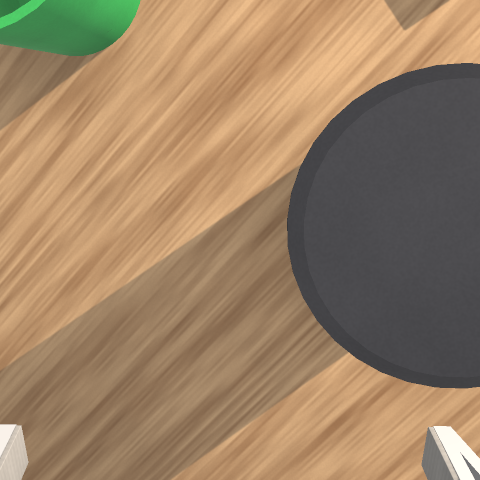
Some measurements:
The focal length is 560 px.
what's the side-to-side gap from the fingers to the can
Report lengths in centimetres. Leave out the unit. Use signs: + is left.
-5.2
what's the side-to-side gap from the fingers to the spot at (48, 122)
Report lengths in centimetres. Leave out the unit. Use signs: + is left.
8.0
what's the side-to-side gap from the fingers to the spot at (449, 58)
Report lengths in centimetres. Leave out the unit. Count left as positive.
-8.9
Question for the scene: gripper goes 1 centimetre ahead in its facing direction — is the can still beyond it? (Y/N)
Y
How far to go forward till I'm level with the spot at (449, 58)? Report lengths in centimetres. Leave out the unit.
14.0
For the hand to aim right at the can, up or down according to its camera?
up
